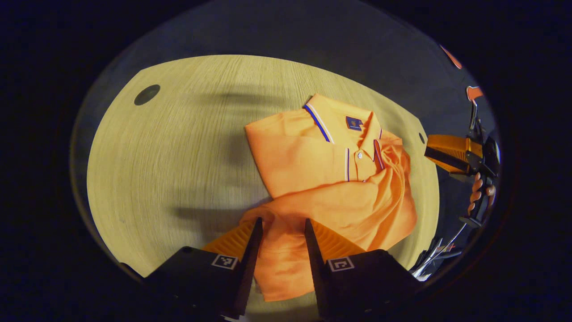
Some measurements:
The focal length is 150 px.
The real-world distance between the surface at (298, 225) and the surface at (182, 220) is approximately 14.7 centimeters.
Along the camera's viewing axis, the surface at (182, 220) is 13.3 centimeters out.
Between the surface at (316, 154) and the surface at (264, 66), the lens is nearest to the surface at (316, 154).
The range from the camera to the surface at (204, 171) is 15.5 centimeters.
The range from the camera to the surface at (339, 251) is 8.2 centimeters.
